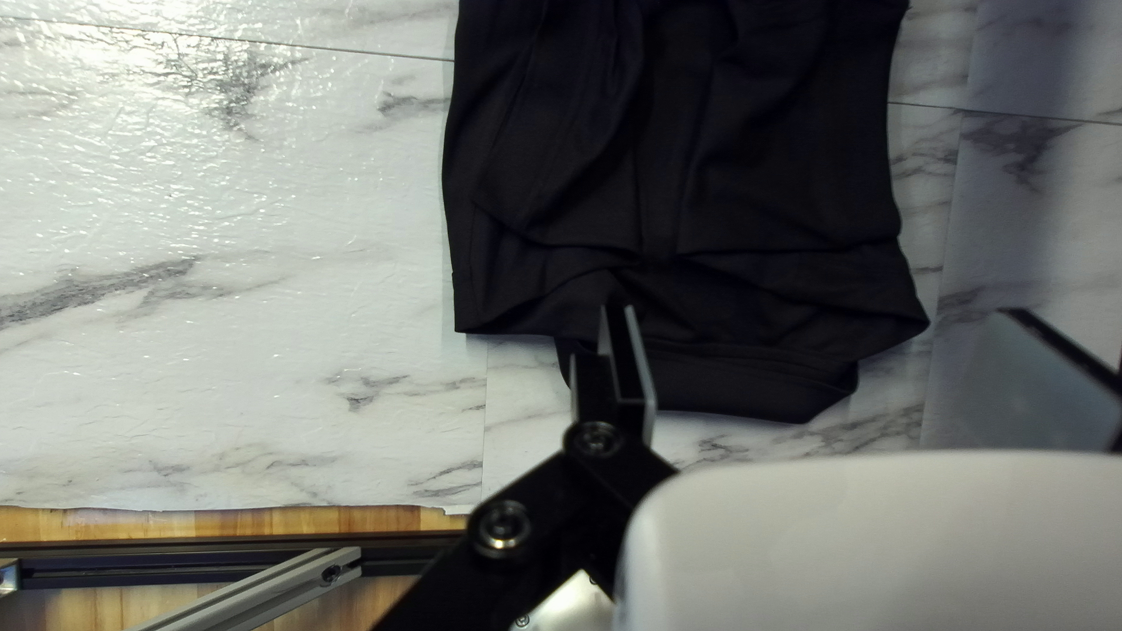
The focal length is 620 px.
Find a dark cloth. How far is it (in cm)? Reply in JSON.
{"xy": [668, 183], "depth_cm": 37.4}
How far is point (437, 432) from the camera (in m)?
0.386
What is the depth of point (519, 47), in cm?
35.0
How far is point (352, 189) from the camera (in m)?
0.360
